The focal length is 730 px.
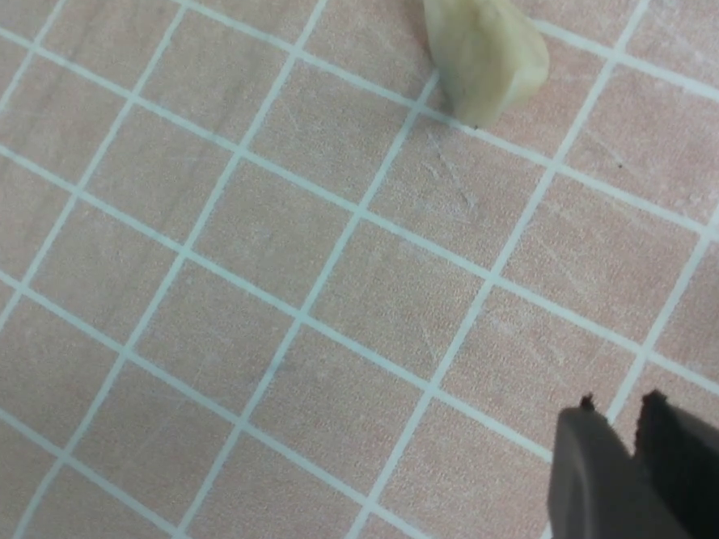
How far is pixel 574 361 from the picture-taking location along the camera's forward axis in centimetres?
22.9

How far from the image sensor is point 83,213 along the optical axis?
0.272m

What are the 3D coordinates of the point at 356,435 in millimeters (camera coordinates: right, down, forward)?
(-1, 54, 237)

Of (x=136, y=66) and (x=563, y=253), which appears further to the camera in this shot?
(x=136, y=66)

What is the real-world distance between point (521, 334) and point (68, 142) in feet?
0.600

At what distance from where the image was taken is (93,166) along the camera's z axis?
0.903 feet

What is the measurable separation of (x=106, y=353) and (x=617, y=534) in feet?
0.701

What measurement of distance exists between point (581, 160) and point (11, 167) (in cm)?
21.1

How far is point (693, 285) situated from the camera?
22.7 centimetres

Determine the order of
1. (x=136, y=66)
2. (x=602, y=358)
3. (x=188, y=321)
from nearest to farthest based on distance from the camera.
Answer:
(x=602, y=358) → (x=188, y=321) → (x=136, y=66)

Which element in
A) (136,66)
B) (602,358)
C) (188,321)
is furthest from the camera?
(136,66)

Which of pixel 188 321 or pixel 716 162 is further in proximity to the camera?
pixel 188 321

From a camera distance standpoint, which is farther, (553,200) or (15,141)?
(15,141)

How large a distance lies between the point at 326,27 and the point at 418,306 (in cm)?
10.8

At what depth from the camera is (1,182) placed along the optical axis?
0.282 meters

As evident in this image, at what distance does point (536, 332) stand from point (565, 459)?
139mm

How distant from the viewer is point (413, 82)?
0.844 ft

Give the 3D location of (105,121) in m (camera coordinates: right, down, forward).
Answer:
(-0.097, -0.057, 0.278)

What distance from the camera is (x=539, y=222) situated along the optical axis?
0.239 meters

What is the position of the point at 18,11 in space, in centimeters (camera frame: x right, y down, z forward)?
(-13.8, -10.5, 29.6)

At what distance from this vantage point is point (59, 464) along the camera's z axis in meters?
0.254

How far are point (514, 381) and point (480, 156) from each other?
7.5 cm

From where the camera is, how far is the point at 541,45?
0.766 feet
